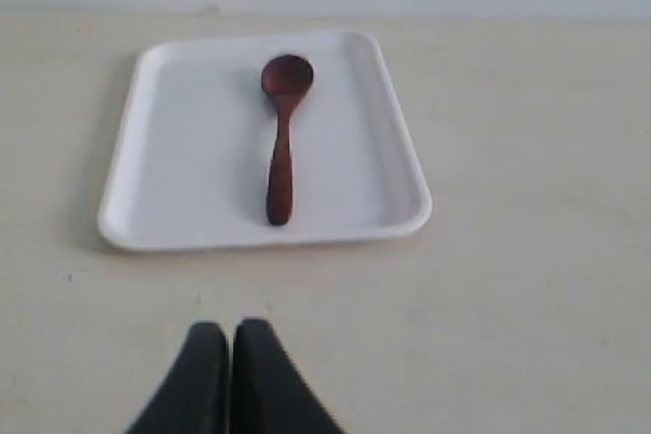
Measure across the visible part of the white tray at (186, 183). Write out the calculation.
Actual size ≈ 19.5 cm
Opposite edges: (117, 147), (408, 132)
Size in pixels = √((408 - 117)² + (147 - 132)²) = 291 px
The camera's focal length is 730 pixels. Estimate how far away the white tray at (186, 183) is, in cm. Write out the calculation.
Distance = focal length × actual size / size in pixels = 730 × 19.5 / 291 = 48.9 cm
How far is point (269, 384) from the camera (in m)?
0.094
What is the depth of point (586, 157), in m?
0.463
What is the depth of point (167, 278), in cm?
40.4
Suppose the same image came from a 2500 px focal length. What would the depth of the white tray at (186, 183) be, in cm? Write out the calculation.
Distance = focal length × actual size / size in pixels = 2500 × 19.5 / 291 = 167.5 cm
